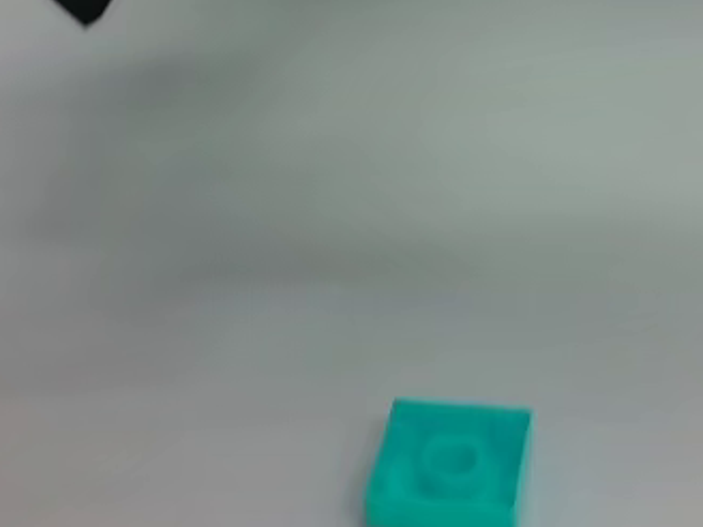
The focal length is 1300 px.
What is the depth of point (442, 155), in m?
0.42
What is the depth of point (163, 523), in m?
0.28
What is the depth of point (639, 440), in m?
0.29
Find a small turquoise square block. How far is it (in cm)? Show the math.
Location: (453, 459)
Endpoints: (376, 461), (521, 479)
Size in the image = √((521 - 376)² + (479 - 461)²) = 146 px
True size ≈ 3.0 cm
Distance from the camera = focal length × true size / size in the image = 1300 × 3.0 / 146 = 26.7 cm
